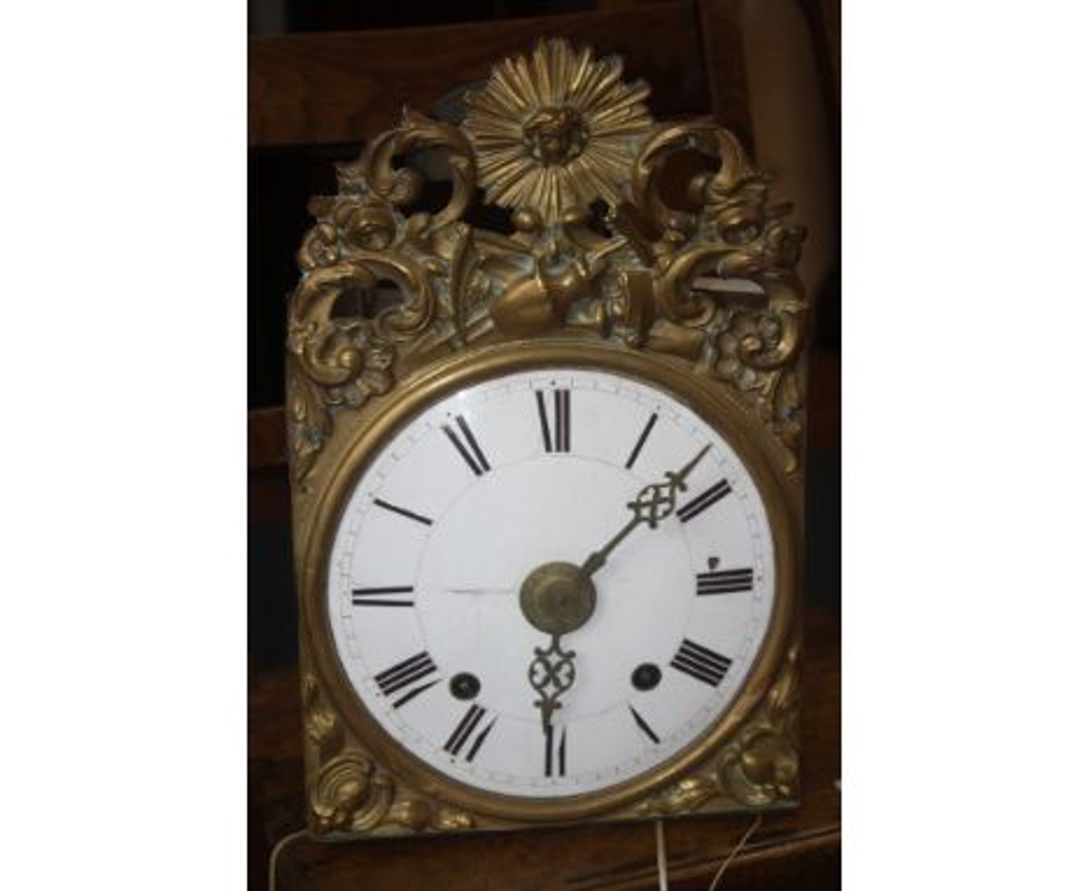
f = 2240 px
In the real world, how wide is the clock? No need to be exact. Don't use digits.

Twenty-six centimetres

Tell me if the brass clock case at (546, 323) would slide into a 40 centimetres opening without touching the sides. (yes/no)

Yes

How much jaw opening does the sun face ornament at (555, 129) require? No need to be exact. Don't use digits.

Nine centimetres

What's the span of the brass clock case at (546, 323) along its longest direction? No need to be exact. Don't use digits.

Forty centimetres

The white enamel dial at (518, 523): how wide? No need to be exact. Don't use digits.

Twenty-three centimetres

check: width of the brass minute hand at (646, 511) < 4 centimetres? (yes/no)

Yes

